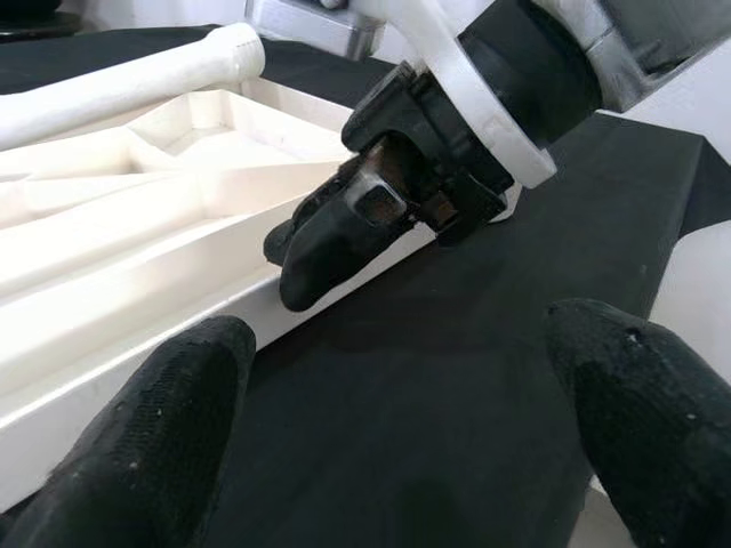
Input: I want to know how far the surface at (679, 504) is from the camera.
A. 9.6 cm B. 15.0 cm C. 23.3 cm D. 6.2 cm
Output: D.
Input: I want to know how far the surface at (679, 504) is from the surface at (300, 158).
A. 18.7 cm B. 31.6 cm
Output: B.
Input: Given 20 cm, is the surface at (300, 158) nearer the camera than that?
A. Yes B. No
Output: B.
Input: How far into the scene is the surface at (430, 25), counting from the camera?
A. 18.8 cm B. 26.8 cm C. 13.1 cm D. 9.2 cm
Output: C.
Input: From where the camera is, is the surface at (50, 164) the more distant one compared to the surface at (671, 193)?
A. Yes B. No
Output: B.
